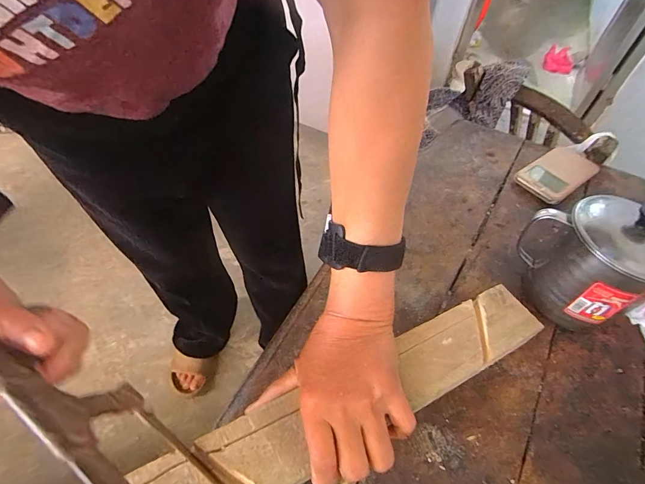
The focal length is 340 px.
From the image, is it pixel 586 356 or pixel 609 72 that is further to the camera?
pixel 609 72

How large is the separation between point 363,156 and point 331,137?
0.03m

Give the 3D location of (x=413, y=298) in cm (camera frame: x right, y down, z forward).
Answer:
(10.2, 6.4, 37.0)

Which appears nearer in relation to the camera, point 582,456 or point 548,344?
point 582,456

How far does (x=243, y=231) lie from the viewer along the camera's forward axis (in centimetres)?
62.0

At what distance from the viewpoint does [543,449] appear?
27.5cm

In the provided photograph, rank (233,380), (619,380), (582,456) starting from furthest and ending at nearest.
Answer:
1. (233,380)
2. (619,380)
3. (582,456)

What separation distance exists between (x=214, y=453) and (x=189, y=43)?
0.906 feet

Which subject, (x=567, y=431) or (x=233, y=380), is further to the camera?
(x=233, y=380)

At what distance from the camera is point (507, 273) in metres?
0.40

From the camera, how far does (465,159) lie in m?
0.54

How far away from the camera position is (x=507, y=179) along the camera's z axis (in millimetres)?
509

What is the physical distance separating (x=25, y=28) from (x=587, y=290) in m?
0.43

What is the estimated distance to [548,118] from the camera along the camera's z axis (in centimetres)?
58.7

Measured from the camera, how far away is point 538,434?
0.28 m

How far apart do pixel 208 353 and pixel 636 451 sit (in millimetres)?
844

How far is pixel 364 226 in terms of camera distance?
245 millimetres

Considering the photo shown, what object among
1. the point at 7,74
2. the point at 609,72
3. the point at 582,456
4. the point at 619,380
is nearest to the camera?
the point at 7,74

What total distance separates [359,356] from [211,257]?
54.3cm

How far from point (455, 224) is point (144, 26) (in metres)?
0.38

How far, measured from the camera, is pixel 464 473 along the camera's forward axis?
0.867 ft

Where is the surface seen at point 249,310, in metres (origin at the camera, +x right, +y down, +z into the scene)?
(-0.213, 0.207, 1.023)

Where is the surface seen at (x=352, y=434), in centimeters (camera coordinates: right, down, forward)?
(2.2, 13.6, 23.4)
